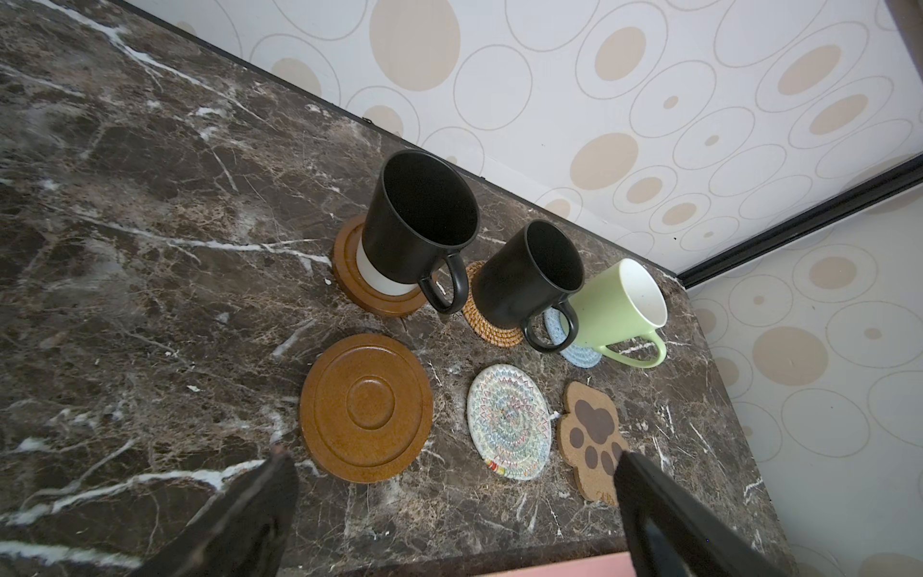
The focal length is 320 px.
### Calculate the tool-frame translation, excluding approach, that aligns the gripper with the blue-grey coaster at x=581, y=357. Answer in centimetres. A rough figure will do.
Right by 17 cm, then down by 18 cm.

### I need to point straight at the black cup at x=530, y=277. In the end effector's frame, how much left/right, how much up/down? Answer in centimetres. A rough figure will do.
Right by 7 cm, then down by 4 cm.

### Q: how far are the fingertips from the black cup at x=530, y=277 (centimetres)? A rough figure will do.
23 cm.

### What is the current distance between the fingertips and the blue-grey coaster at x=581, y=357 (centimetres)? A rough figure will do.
38 cm.

